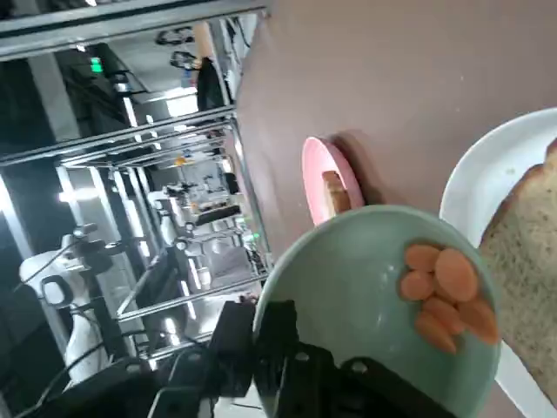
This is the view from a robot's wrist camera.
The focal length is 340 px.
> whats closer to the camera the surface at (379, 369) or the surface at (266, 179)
surface at (379, 369)
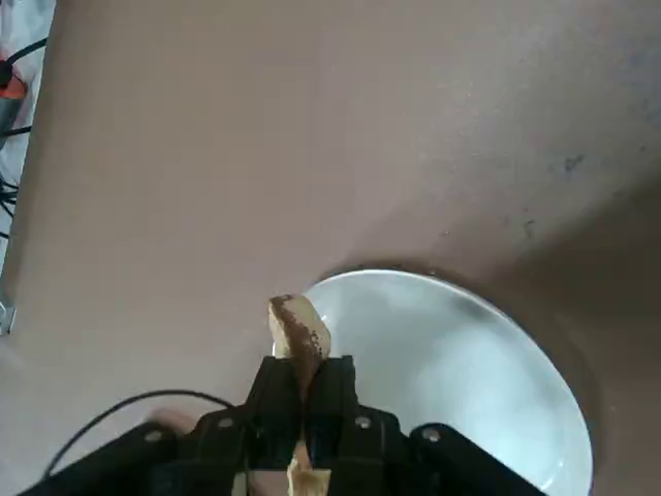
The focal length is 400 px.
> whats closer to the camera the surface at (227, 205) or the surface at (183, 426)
surface at (227, 205)
